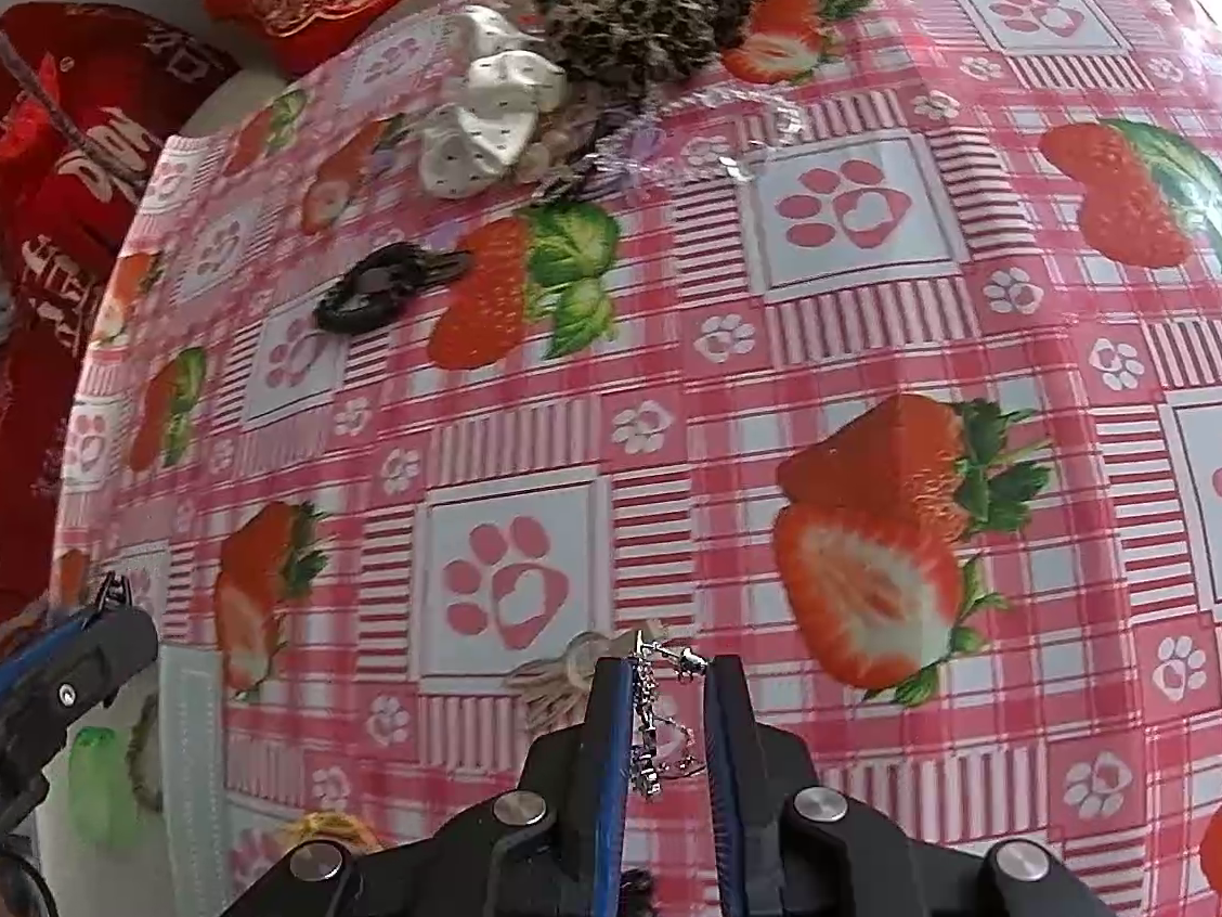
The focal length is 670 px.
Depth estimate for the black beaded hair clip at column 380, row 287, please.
264 mm
